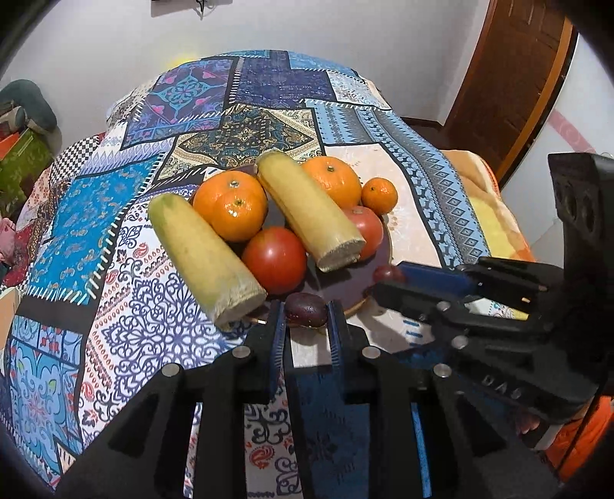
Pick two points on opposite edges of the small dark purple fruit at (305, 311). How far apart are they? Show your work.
True span ≈ 1.9 cm
Edges: (305, 292), (305, 327)
Apparent span = 327 - 292 = 35 px
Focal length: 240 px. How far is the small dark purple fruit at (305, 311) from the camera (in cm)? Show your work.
Depth = focal length · true span / apparent span = 240 · 1.9 / 35 = 13.0 cm
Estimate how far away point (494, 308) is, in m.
0.191
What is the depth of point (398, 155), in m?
0.305
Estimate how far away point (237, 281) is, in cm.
12.3
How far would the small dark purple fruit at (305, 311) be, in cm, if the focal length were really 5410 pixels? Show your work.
Depth = focal length · true span / apparent span = 5410 · 1.9 / 35 = 293.7 cm
